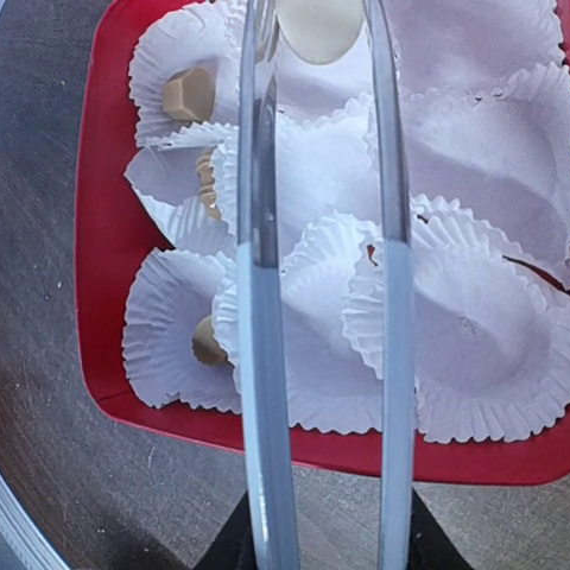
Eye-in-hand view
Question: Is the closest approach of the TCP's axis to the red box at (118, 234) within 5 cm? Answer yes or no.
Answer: no

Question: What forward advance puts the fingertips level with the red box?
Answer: about 9.1 cm

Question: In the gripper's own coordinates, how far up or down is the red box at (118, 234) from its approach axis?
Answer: 4.2 cm up

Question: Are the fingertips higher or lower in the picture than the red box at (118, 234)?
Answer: lower

